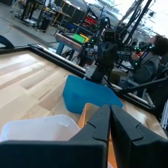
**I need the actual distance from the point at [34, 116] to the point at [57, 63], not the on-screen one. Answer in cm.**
about 44.4 cm

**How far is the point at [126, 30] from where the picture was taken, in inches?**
about 25.2 in

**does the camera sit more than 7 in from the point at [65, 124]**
yes

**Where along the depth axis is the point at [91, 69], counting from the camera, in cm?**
about 80.8 cm

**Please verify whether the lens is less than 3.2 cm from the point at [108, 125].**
no

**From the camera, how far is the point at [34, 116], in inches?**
about 14.4 in

